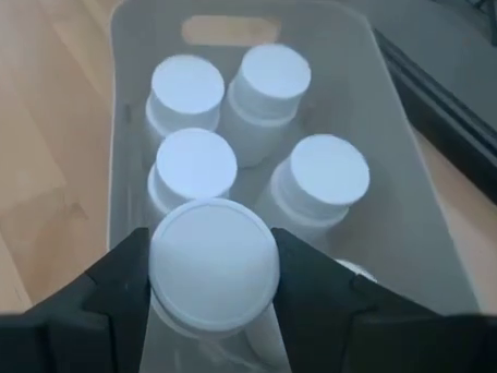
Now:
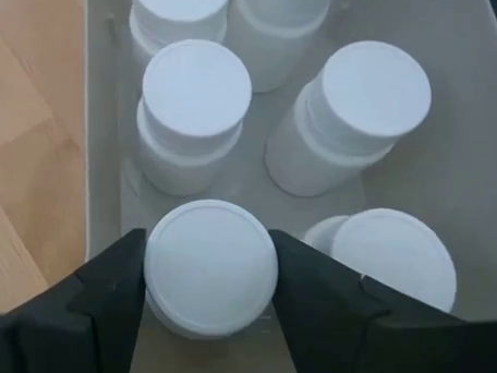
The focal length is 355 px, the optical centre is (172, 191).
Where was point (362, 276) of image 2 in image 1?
on the gripper
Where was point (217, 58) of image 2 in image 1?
[211, 140]
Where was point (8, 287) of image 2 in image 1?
hidden
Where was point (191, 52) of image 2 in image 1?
[191, 135]
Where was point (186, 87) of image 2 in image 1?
[187, 161]
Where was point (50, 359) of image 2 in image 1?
on the gripper
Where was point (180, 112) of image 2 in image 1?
[182, 179]
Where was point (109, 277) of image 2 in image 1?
on the gripper
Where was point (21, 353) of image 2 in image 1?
on the gripper
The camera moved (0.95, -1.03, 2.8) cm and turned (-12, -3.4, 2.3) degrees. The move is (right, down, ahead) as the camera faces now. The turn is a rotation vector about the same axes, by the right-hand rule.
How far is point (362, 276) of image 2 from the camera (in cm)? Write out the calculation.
Match in image 1: it moves with the camera, so can't triangulate
Depth ≈ 7.4 cm
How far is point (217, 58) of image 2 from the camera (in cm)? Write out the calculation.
Match in image 1: (211, 140)
Lens distortion: small
Corrected for the turn = (211, 140) rotated by (12, 3.4, -2.3) degrees = (232, 58)
Parallax in x = 232 − 217 = 15 px
Pixels from centre = 232 − 172 = 60 px
Depth = (focal length × move right − pixels from centre × move ahead) ÷ parallax = (355 × 0.95 − 60 × 2.8) ÷ 15 = (337.25 − 168) ÷ 15 = 169.25 ÷ 15 = 11.3 cm
